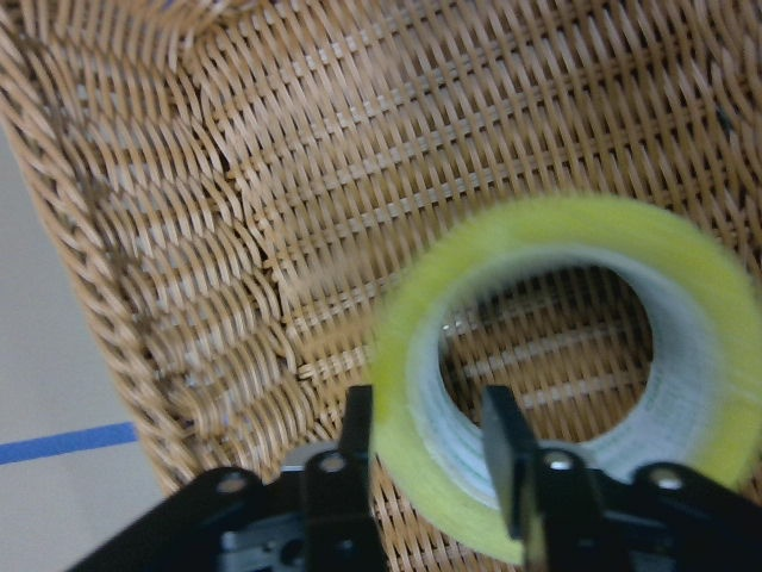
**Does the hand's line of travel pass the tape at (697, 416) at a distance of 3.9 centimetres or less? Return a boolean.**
false

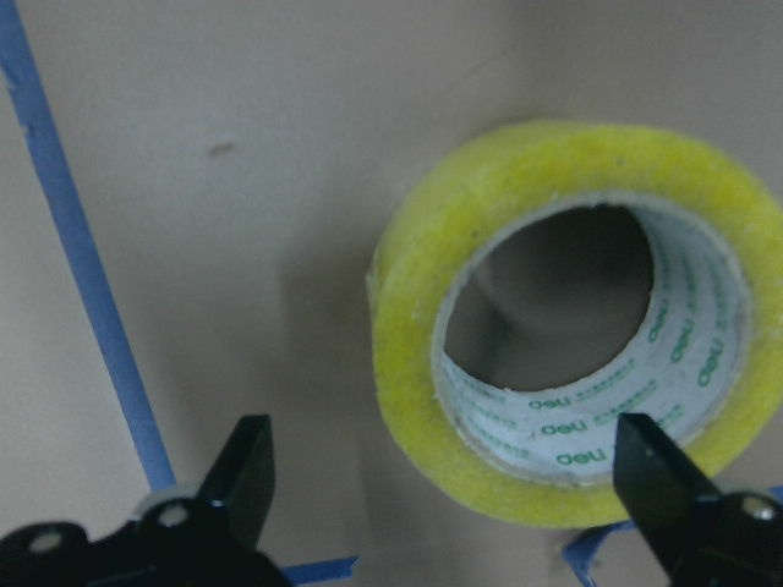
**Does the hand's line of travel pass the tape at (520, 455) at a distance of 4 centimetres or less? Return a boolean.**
true

